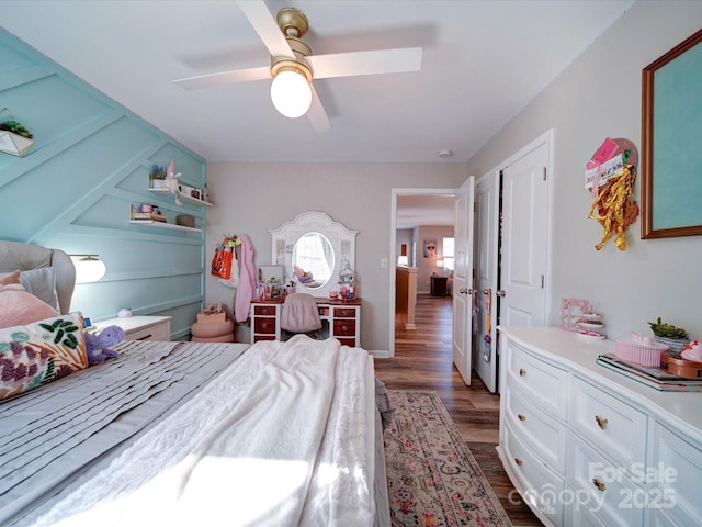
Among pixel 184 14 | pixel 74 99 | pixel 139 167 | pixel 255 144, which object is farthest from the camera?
pixel 255 144

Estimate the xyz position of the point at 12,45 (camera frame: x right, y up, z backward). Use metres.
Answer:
(-1.97, 1.27, -1.58)

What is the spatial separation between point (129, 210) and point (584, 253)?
347cm

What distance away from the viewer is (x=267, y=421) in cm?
85

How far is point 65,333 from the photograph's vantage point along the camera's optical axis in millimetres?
1204

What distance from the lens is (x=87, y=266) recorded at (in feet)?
6.24

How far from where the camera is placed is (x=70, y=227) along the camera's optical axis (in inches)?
77.2

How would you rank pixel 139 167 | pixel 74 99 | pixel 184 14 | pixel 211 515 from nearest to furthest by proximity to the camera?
pixel 211 515
pixel 184 14
pixel 74 99
pixel 139 167

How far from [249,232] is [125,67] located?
197 centimetres

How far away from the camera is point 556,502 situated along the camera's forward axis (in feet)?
3.90

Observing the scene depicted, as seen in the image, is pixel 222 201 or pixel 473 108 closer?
pixel 473 108

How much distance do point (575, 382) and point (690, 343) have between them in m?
0.39

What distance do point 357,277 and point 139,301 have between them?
2.29 meters

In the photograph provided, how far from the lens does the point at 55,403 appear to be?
99 cm

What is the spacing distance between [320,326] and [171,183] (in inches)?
81.3

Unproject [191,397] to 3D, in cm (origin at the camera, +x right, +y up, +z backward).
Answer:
(-63, -53, -108)

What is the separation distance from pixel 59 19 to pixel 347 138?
205 centimetres

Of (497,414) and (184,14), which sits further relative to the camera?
(497,414)

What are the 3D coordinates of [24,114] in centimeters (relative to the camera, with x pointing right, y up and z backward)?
(-199, 91, -166)

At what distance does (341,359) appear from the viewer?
1.46 meters

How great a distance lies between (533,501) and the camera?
1.31 metres

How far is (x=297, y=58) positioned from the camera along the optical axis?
138 cm

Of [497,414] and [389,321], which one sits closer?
[497,414]
